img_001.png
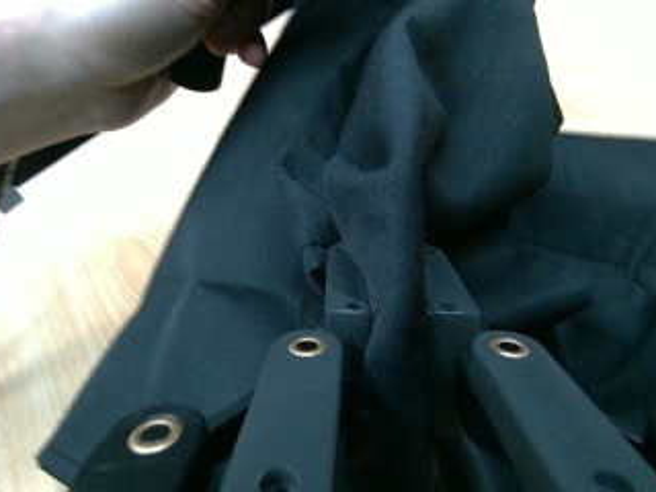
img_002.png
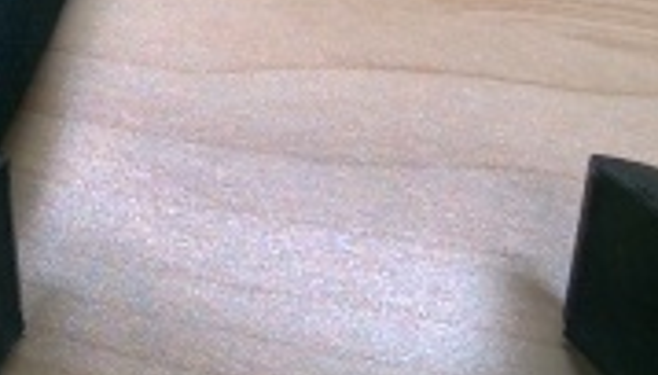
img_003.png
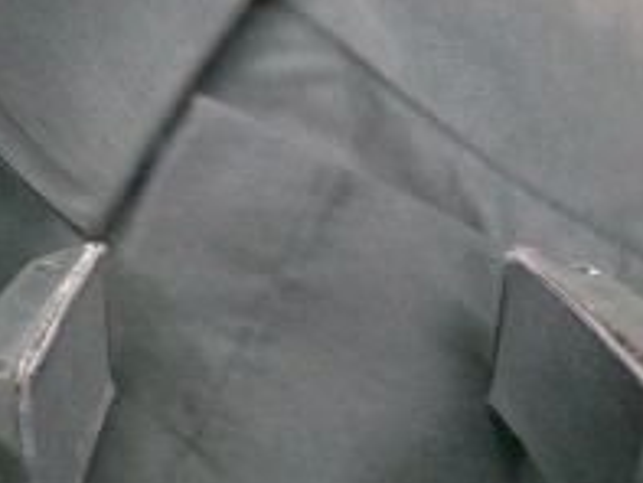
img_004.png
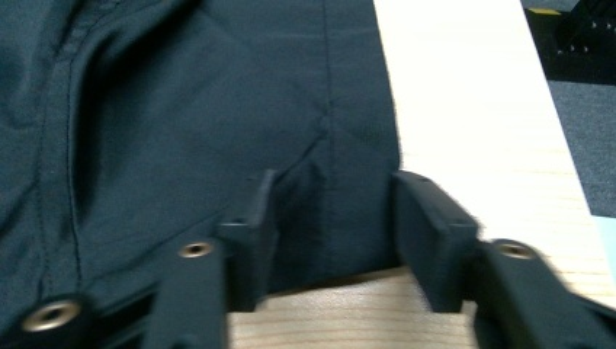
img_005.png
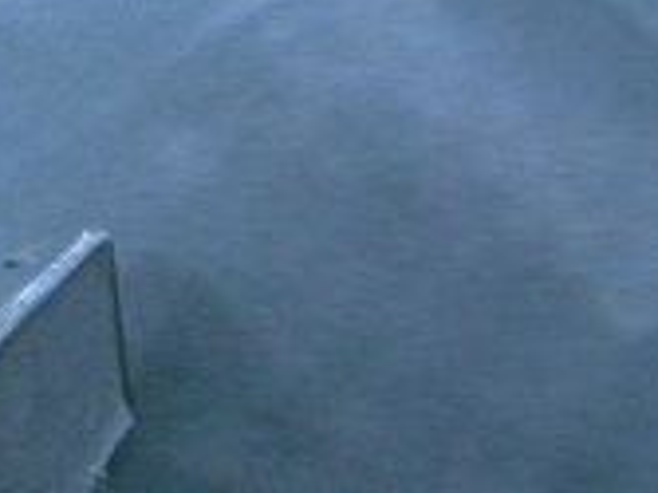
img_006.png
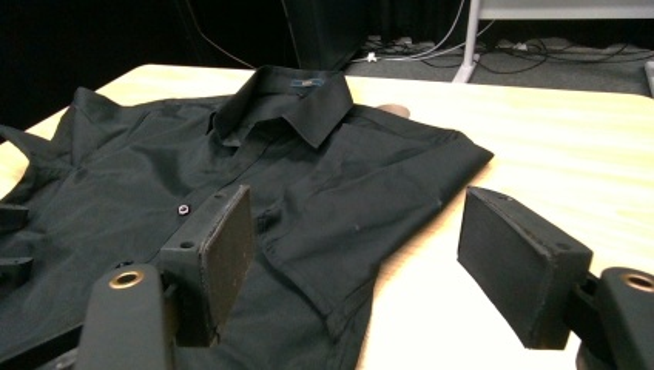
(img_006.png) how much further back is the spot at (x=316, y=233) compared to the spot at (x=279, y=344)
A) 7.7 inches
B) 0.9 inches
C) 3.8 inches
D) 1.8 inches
D
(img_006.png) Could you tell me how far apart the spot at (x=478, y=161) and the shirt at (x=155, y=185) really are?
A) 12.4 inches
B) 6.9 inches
A
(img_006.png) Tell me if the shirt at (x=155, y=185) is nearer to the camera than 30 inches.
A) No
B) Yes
B
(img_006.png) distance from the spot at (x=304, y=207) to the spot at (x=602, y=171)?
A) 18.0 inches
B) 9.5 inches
B
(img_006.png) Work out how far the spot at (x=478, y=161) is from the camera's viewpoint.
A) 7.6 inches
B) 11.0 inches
B
